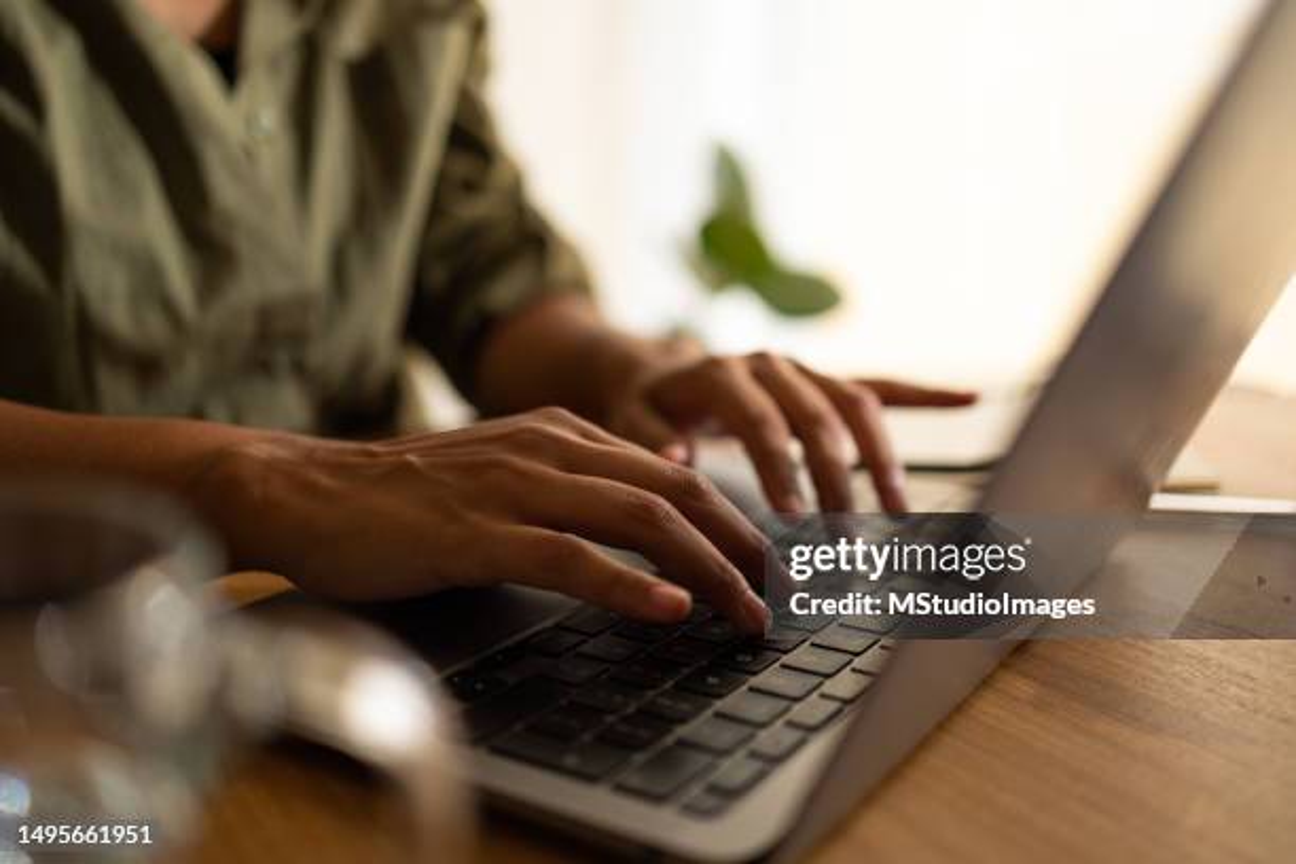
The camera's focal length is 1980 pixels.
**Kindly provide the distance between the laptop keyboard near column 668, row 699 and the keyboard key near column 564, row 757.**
4.5 cm.

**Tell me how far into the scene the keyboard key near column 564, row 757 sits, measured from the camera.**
52.8 cm.

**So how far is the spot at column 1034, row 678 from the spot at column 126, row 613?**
29.3 cm.

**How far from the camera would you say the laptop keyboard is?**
56.1 cm.

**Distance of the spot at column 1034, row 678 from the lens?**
61.3 cm.

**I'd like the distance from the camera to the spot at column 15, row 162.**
83.2 cm.

